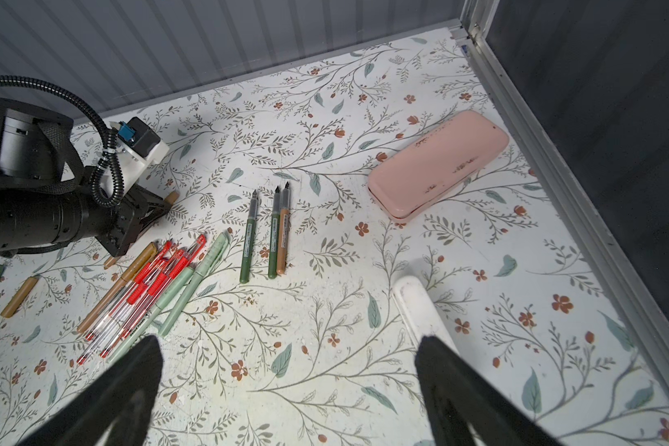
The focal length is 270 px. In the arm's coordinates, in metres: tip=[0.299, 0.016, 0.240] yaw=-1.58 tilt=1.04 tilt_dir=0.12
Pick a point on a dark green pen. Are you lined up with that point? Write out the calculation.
Dark green pen: pixel (252, 204)
Spot straight below the gripper: (342, 373)
Offset right in the image ≈ -0.110 m
Offset up in the image ≈ 0.191 m
Image right, in the arm's axes = (cos(yaw), sin(yaw)) = (cos(-1.58), sin(-1.58)) = (-0.009, -1.000)
Image up, in the arm's axes = (-sin(yaw), cos(yaw)) = (1.000, -0.009)
Move = offset right * image right + offset up * image up = -0.110 * (-0.009, -1.000) + 0.191 * (1.000, -0.009) = (0.192, 0.108) m
Goal = tip + move = (0.299, 0.016) + (0.192, 0.108) = (0.491, 0.124) m
Length of the move = sqrt(0.192^2 + 0.108^2) = 0.220 m
Lined up (within 0.02 m)? 0.220 >= 0.02, so no
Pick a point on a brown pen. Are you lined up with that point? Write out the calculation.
Brown pen: pixel (148, 252)
Spot straight below the gripper: (342, 373)
Offset right in the image ≈ -0.261 m
Offset up in the image ≈ 0.136 m
Image right, in the arm's axes = (cos(yaw), sin(yaw)) = (cos(-1.58), sin(-1.58)) = (-0.009, -1.000)
Image up, in the arm's axes = (-sin(yaw), cos(yaw)) = (1.000, -0.009)
Move = offset right * image right + offset up * image up = -0.261 * (-0.009, -1.000) + 0.136 * (1.000, -0.009) = (0.138, 0.260) m
Goal = tip + move = (0.299, 0.016) + (0.138, 0.260) = (0.437, 0.276) m
Length of the move = sqrt(0.138^2 + 0.260^2) = 0.294 m
Lined up (within 0.02 m)? 0.294 >= 0.02, so no
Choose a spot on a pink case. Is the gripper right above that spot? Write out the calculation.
Pink case: pixel (432, 165)
Spot straight below the gripper: (342, 373)
Offset right in the image ≈ 0.126 m
Offset up in the image ≈ 0.198 m
Image right, in the arm's axes = (cos(yaw), sin(yaw)) = (cos(-1.58), sin(-1.58)) = (-0.009, -1.000)
Image up, in the arm's axes = (-sin(yaw), cos(yaw)) = (1.000, -0.009)
Move = offset right * image right + offset up * image up = 0.126 * (-0.009, -1.000) + 0.198 * (1.000, -0.009) = (0.197, -0.128) m
Goal = tip + move = (0.299, 0.016) + (0.197, -0.128) = (0.496, -0.112) m
Length of the move = sqrt(0.197^2 + (-0.128)^2) = 0.235 m
Lined up (within 0.02 m)? 0.235 >= 0.02, so no
